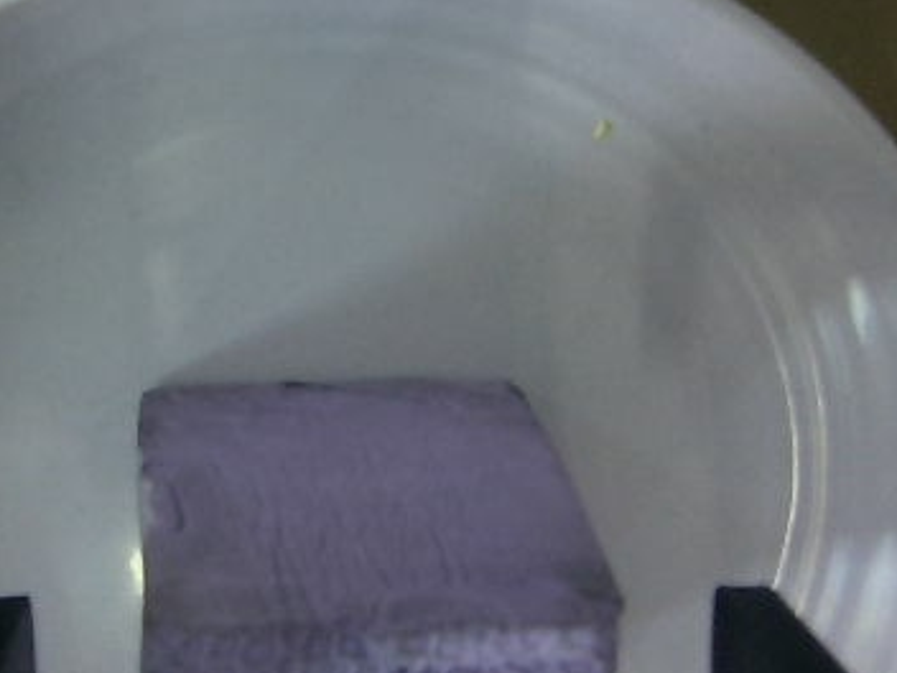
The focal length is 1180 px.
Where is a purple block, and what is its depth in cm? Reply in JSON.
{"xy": [386, 602], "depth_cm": 13.3}
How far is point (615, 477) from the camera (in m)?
0.20
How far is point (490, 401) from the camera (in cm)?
18.3
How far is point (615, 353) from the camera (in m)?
0.19
